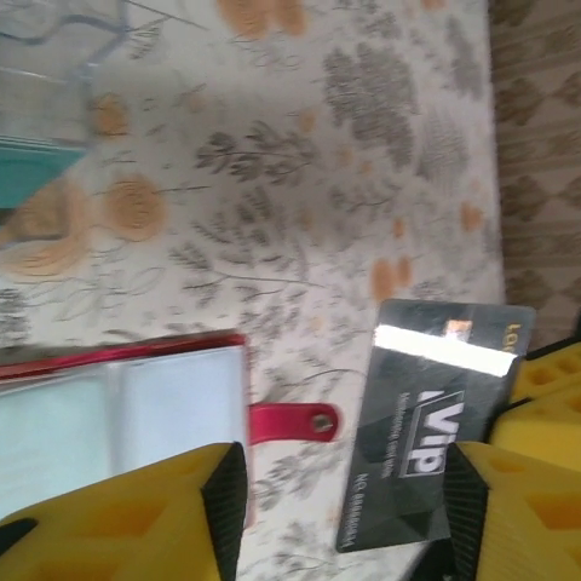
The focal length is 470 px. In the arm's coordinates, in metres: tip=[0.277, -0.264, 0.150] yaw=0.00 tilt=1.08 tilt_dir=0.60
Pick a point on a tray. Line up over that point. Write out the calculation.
Tray: pixel (18, 50)
Spot straight below the gripper: (41, 408)
Gap right in the image ≈ -0.009 m
Gap up in the image ≈ 0.128 m
Image right, in the arm's axes = (cos(yaw), sin(yaw)) = (cos(0.00), sin(0.00)) = (1.000, 0.000)
Image up, in the arm's axes = (-sin(yaw), cos(yaw)) = (0.000, 1.000)
Move = gap right * image right + gap up * image up = -0.009 * (1.000, 0.000) + 0.128 * (0.000, 1.000) = (-0.009, 0.128) m
Goal = tip + move = (0.277, -0.264) + (-0.009, 0.128) = (0.268, -0.136) m
Length of the move = sqrt((-0.009)^2 + 0.128^2) = 0.128 m
Lined up to begin with (within 0.02 m)? 0.128 >= 0.02, so no
